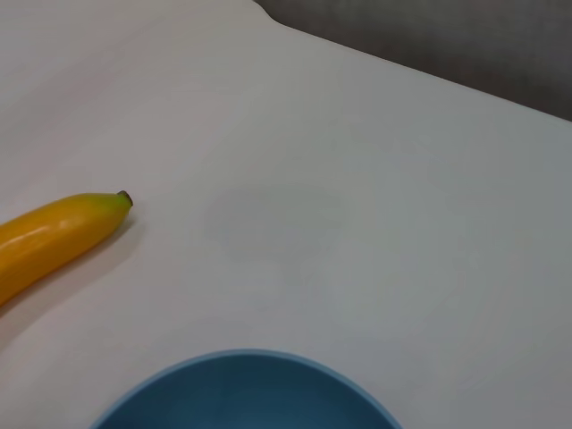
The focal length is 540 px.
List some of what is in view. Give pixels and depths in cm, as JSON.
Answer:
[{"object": "banana", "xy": [54, 236], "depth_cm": 33.1}]

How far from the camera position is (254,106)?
0.472 meters

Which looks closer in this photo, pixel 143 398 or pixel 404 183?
pixel 143 398

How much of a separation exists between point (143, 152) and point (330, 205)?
0.155 meters

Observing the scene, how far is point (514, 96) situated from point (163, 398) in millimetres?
426

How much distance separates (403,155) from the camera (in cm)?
43.3

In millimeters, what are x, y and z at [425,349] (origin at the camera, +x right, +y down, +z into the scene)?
(77, 77, 314)

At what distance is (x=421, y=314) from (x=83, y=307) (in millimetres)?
205

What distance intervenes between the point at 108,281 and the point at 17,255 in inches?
2.13

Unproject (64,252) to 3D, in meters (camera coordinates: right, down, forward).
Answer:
(-0.140, 0.023, 0.337)

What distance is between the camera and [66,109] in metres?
0.463

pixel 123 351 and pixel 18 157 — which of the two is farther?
pixel 18 157

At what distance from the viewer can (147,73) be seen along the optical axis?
0.503 m

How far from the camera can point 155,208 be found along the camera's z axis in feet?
1.267

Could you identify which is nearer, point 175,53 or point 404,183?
point 404,183

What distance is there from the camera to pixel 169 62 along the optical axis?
1.694 feet

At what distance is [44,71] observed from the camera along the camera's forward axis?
19.72 inches

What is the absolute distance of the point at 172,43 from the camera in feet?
1.767
